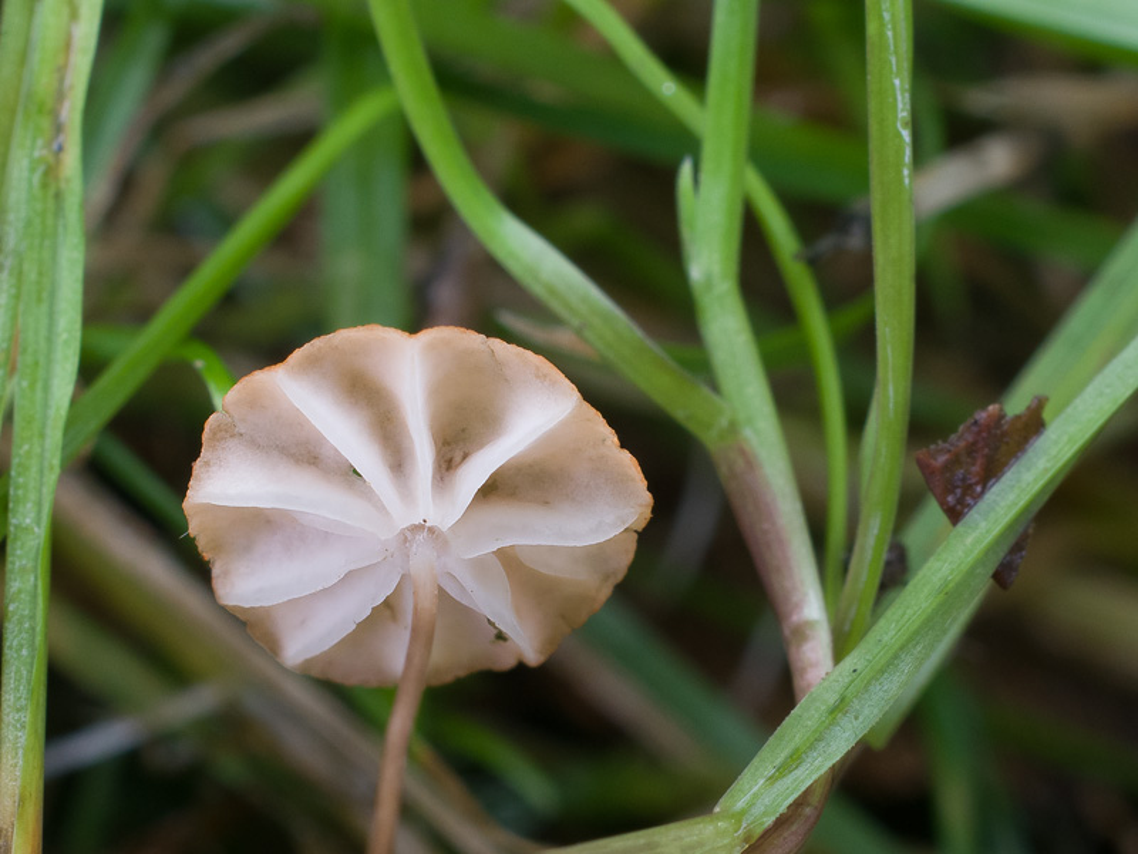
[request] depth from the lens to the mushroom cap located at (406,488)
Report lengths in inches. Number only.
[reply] 1.5
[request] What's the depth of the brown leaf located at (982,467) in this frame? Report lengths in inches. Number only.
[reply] 1.6
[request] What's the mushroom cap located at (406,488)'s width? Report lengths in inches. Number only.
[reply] 0.4
